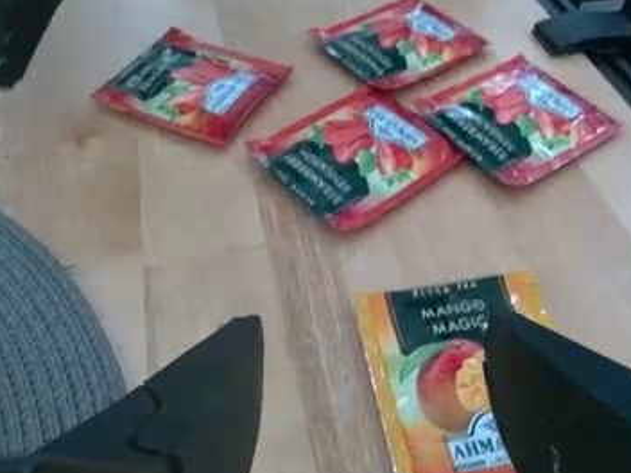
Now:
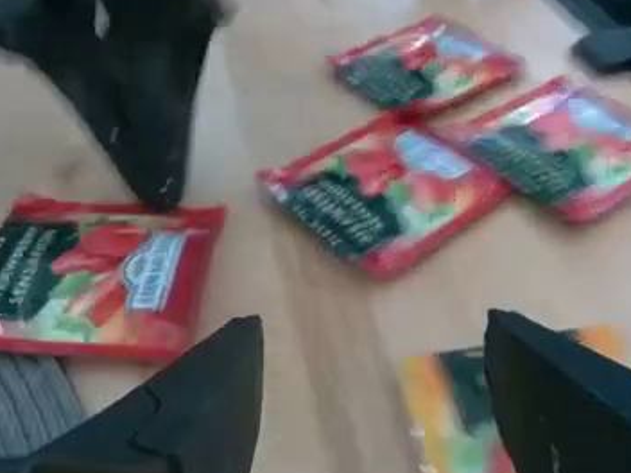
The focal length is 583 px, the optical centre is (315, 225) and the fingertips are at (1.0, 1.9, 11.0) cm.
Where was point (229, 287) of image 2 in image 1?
[220, 237]
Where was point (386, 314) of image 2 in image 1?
[349, 261]
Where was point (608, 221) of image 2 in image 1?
[542, 186]
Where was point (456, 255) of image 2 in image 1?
[411, 213]
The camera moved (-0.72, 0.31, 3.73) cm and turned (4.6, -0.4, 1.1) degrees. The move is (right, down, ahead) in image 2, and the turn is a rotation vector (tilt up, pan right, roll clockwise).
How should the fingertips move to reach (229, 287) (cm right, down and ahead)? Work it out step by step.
In image 1: (220, 237)
Lens distortion: small
Without the rotation = (220, 237) rotated by (-4.6, 0.4, -1.1) degrees = (224, 286)
Shift in x = 224 - 229 = -5 px, too small to triangulate
Depth ~ 18.7 cm
Right of the camera = (x - centre x) * depth / focal length = (229 - 315) * 18.7 / 583 = -2.8 cm
Down from the camera = (y - centre y) * depth / focal length = (287 - 225) * 18.7 / 583 = 2.0 cm
From the fingertips = (right, down, depth) - fingertips = (-2.8, 2.0, 18.7) - (1.0, 1.9, 11.0) = (-3.8, 0.1, 7.7) cm
Would closing now pinch that exact spot? no
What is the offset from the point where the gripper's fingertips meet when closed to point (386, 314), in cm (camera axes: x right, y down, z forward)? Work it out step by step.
In image 1: (349, 261)
Lens distortion: small
Without the rotation = (349, 261) rotated by (-4.6, 0.4, -1.1) degrees = (355, 308)
Shift in x = 355 - 386 = -31 px
Pixels from centre = 355 - 315 = 40 px
Depth = (focal length * move right - pixels from centre * move ahead) / shift = (583 * (-0.72) - 40 * 3.73) / (-31) = (-419.76 - 149.2) / (-31) = -568.96 / (-31) = 18.4 cm
Right of the camera = (x - centre x) * depth / focal length = (386 - 315) * 18.4 / 583 = 2.2 cm
Down from the camera = (y - centre y) * depth / focal length = (314 - 225) * 18.4 / 583 = 2.8 cm
From the fingertips = (right, down, depth) - fingertips = (2.2, 2.8, 18.4) - (1.0, 1.9, 11.0) = (1.2, 0.9, 7.4) cm
Would closing now pinch that exact spot? no
